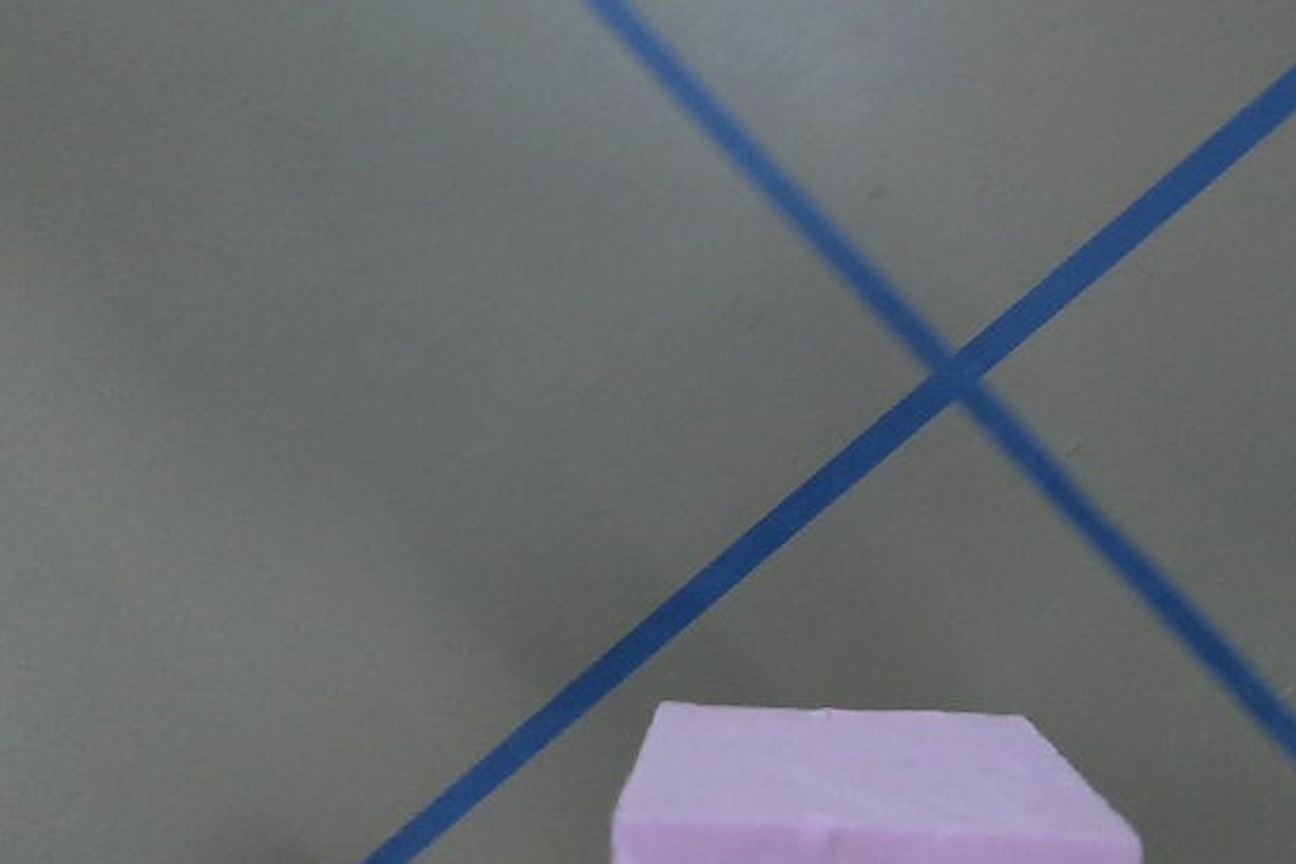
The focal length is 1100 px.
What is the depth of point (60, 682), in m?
0.365
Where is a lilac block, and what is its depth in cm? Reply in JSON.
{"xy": [810, 855], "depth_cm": 11.9}
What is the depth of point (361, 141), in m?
0.349
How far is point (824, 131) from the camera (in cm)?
32.3
